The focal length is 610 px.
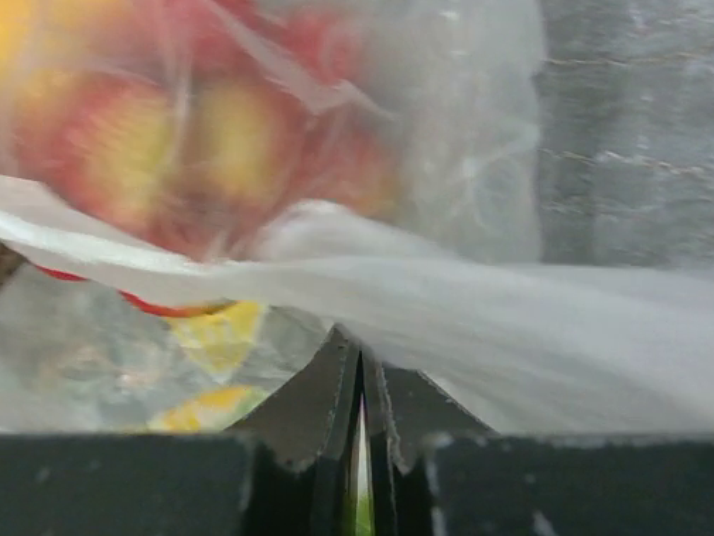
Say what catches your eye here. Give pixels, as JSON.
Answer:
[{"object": "plastic bag", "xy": [690, 327]}]

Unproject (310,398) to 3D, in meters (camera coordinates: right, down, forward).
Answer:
(-0.007, 0.020, 0.093)

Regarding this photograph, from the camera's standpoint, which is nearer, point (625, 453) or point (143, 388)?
point (625, 453)

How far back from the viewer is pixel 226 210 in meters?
0.199

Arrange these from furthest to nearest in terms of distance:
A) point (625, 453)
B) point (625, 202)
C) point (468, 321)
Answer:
point (625, 202) > point (468, 321) > point (625, 453)

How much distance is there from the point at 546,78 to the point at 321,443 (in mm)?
169

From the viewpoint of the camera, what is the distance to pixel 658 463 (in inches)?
1.31

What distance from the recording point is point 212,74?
0.206 metres

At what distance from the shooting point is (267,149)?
0.665 feet

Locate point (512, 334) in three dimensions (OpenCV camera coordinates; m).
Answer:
(0.042, 0.018, 0.165)

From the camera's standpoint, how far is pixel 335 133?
210 millimetres

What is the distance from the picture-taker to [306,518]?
0.048 m

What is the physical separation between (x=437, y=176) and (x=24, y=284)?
204 mm

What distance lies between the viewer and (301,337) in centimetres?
23.7

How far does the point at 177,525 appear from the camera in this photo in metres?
0.032

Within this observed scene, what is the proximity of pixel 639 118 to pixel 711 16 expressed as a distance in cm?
3.7

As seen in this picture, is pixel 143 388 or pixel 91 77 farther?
pixel 143 388

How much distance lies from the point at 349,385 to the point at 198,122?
0.134 meters
